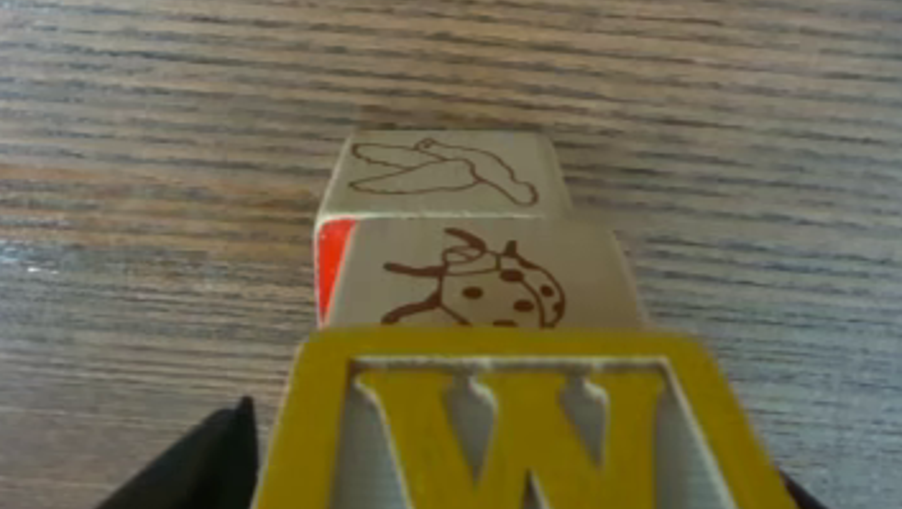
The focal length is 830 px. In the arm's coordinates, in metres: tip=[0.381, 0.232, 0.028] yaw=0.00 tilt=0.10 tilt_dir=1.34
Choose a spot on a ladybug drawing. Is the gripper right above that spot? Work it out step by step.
Ladybug drawing: at (499, 290)
Spot straight below the gripper: (459, 292)
Offset right in the picture ≈ 0.004 m
Offset up in the picture ≈ 0.024 m
Picture right, in the arm's axes = (cos(yaw), sin(yaw)) = (cos(0.00), sin(0.00)) = (1.000, 0.000)
Picture up, in the arm's axes = (-sin(yaw), cos(yaw)) = (0.000, 1.000)
Move = offset right × picture right + offset up × picture up = 0.004 × (1.000, 0.000) + 0.024 × (0.000, 1.000) = (0.004, 0.024) m
Goal = tip + move = (0.381, 0.232) + (0.004, 0.024) = (0.385, 0.256) m
Length of the move = √(0.004² + 0.024²) = 0.024 m
Lined up (within 0.02 m)? 0.024 ≥ 0.02, so no
